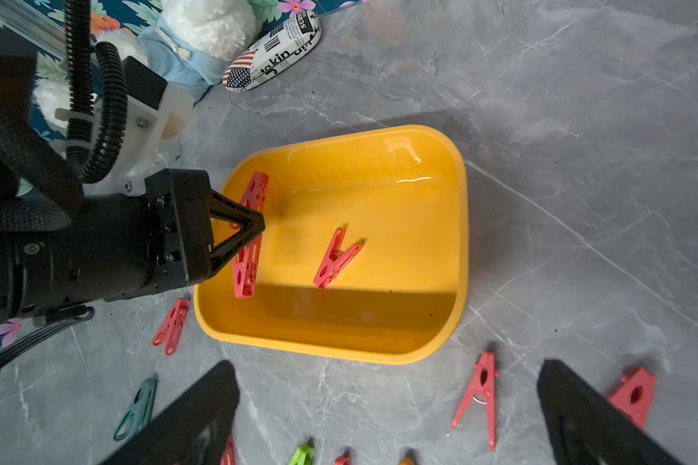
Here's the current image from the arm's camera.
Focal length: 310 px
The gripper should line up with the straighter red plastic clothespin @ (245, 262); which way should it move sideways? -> Left
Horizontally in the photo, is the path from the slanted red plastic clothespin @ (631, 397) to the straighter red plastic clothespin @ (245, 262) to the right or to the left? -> Left
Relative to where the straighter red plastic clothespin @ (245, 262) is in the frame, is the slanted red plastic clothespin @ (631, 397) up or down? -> Down
